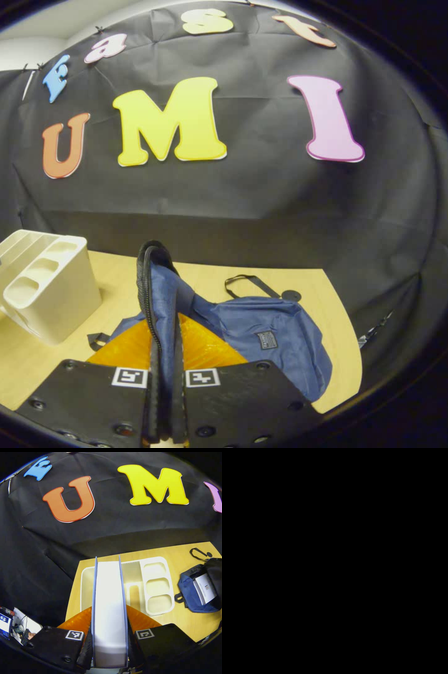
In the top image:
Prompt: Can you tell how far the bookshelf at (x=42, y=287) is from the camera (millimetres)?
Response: 209mm

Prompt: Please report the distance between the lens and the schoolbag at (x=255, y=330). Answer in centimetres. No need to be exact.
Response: 31cm

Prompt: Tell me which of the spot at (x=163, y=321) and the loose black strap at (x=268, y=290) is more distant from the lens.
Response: the loose black strap at (x=268, y=290)

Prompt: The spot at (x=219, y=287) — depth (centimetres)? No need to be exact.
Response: 52cm

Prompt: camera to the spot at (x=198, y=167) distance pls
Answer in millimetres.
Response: 534mm

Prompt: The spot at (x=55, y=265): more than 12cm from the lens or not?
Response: yes

